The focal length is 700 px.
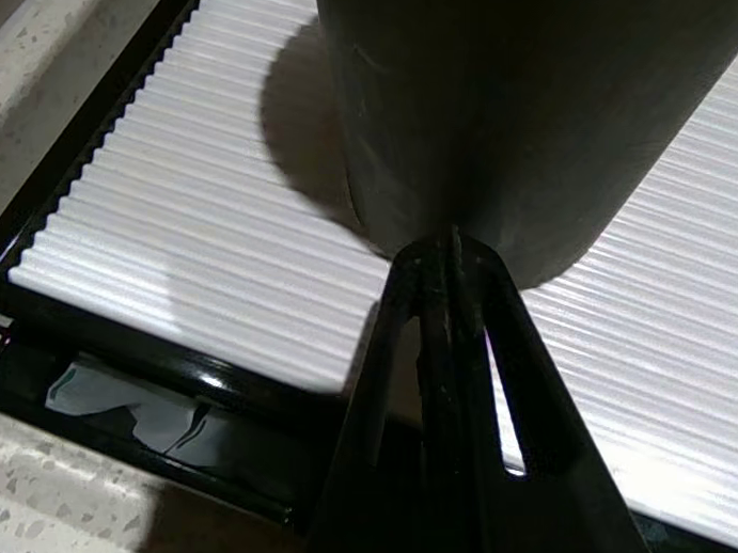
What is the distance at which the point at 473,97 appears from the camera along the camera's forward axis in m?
0.097

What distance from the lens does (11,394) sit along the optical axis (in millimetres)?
150

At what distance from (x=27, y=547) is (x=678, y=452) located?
0.166 meters

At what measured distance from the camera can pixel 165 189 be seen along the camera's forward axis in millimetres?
163

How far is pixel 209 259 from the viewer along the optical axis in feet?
0.503

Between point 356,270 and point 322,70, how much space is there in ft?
0.199

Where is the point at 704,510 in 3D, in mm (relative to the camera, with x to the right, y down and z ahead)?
(63, 44, 128)

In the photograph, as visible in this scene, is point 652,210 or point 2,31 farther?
point 2,31

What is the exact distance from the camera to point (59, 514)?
7.49 inches

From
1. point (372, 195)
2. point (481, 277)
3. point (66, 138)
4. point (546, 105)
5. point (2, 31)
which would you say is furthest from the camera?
point (2, 31)

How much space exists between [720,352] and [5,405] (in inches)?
6.04

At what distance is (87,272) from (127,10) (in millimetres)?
138

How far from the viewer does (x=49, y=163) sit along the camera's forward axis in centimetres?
16.3

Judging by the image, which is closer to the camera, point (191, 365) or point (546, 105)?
point (546, 105)

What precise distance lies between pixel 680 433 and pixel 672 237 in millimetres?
50

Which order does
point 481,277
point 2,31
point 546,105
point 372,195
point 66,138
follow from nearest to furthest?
point 546,105
point 481,277
point 372,195
point 66,138
point 2,31

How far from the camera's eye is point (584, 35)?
8.2 cm

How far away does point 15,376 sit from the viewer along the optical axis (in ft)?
0.500

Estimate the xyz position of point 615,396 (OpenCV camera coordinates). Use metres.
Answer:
(0.050, 0.025, 0.140)

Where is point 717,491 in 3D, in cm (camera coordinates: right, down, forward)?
(6.7, 4.1, 13.0)

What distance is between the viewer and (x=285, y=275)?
152mm

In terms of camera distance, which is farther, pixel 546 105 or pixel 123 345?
pixel 123 345
